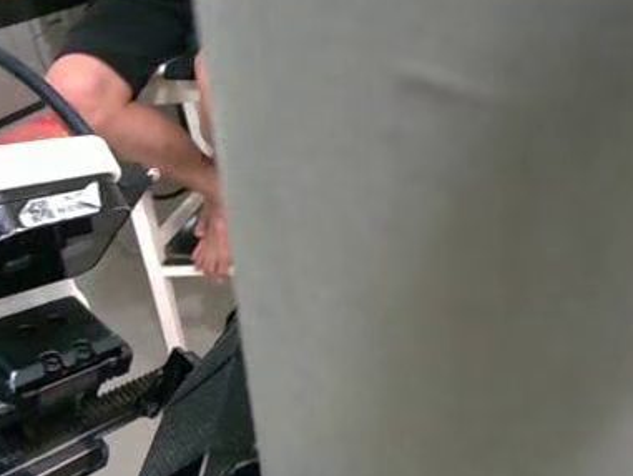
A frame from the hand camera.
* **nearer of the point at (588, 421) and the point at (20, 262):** The point at (588, 421).
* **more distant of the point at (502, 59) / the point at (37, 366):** The point at (37, 366).
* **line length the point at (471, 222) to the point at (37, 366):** 0.200 metres.
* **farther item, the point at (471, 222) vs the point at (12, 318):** The point at (12, 318).
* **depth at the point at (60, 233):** 0.209 metres.
